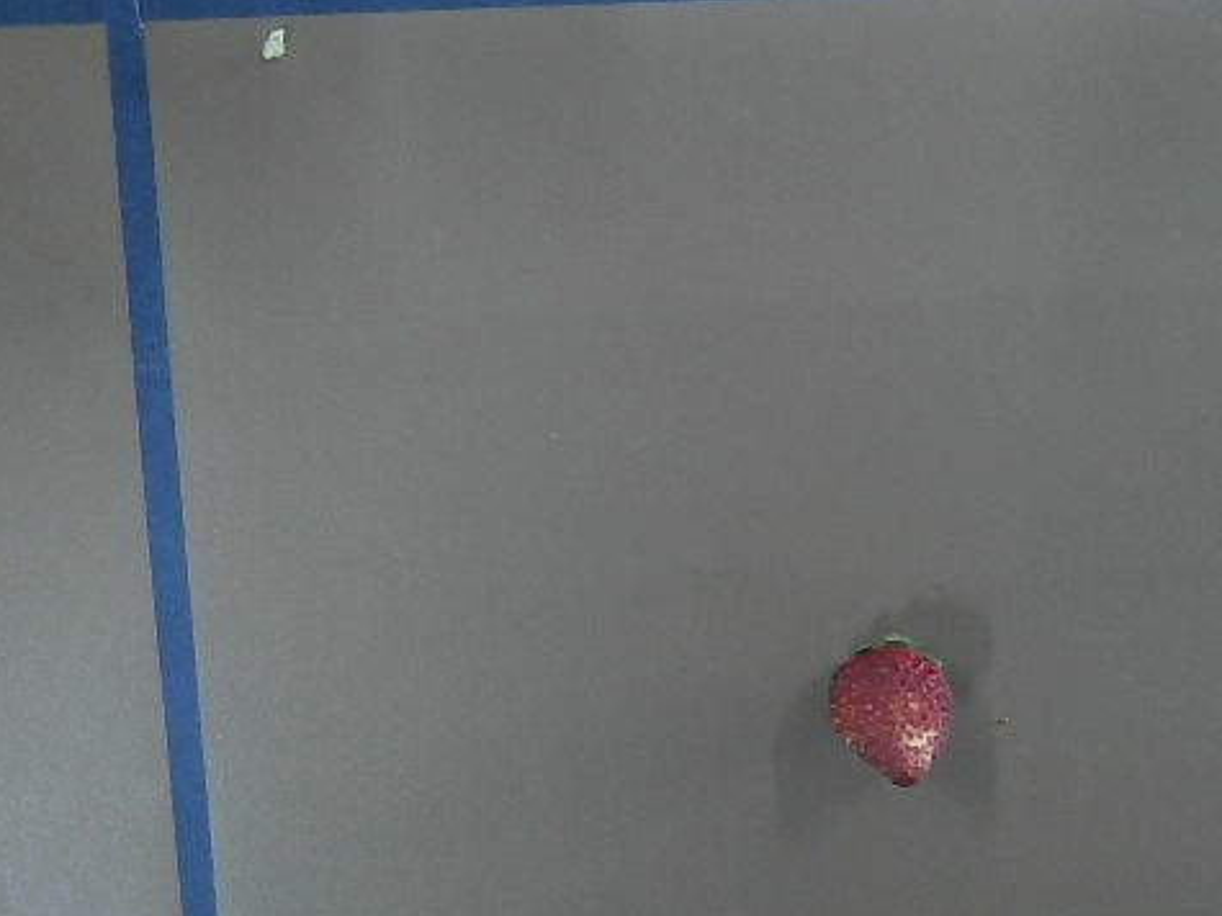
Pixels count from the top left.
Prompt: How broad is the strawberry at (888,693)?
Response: 3.1 centimeters

